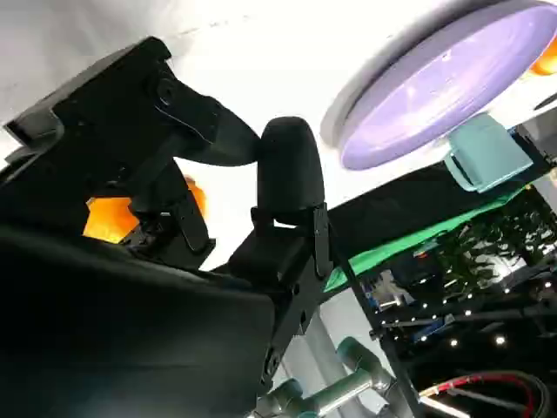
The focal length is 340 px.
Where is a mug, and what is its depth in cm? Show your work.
Location: (487, 152)
Edge pixels: (453, 175), (510, 134)
Size in the image = √((510 − 453)² + (175 − 134)²) = 70 px
Real size ≈ 9.3 cm
Depth = focal length × real size ÷ size in the image = 340 × 9.3 ÷ 70 = 45.2 cm
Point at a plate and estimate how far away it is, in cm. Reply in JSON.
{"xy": [452, 79], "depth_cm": 31.1}
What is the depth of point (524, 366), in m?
4.250
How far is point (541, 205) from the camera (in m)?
3.641
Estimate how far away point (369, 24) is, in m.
0.199
